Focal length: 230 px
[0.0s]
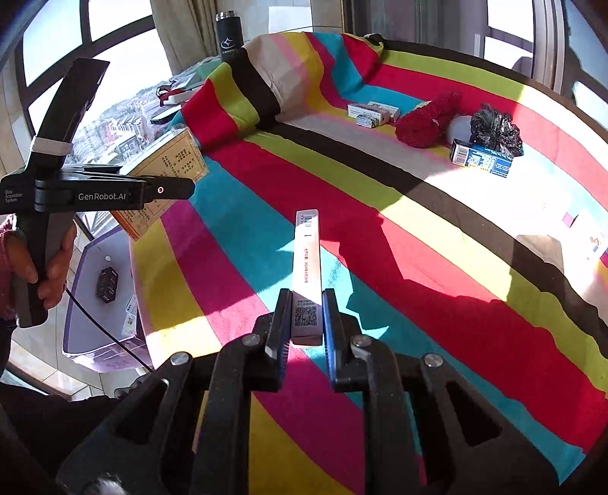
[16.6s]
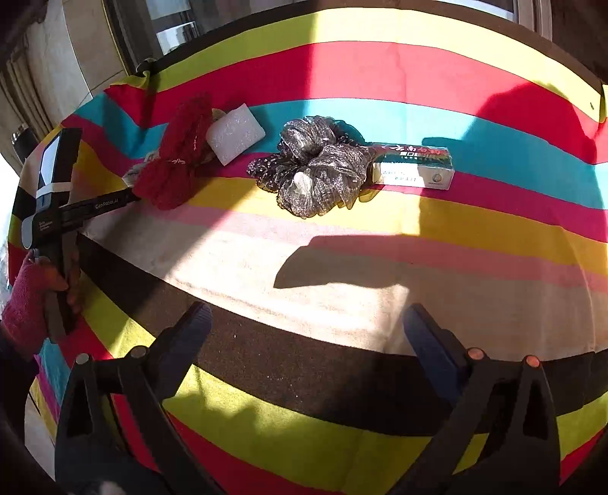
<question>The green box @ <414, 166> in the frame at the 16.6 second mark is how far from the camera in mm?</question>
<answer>174 mm.</answer>
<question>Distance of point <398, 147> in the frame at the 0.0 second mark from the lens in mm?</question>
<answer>307 mm.</answer>
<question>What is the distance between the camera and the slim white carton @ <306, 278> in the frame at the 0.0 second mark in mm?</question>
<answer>128 mm.</answer>
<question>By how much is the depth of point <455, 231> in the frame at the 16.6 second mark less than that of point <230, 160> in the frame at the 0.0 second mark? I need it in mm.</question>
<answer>157 mm.</answer>
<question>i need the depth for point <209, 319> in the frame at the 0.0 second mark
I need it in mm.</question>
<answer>157 mm.</answer>
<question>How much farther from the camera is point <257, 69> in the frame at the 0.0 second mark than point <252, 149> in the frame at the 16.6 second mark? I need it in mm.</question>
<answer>58 mm.</answer>
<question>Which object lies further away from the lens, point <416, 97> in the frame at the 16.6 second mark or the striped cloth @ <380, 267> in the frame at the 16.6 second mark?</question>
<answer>Point <416, 97> in the frame at the 16.6 second mark.</answer>
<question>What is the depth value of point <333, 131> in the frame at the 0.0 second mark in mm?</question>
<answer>349 mm.</answer>
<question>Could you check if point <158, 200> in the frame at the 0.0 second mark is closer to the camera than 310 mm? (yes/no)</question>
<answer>Yes.</answer>
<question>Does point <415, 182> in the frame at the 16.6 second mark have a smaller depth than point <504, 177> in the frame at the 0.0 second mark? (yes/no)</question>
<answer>Yes.</answer>
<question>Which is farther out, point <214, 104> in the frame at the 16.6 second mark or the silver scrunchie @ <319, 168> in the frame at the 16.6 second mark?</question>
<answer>Point <214, 104> in the frame at the 16.6 second mark.</answer>
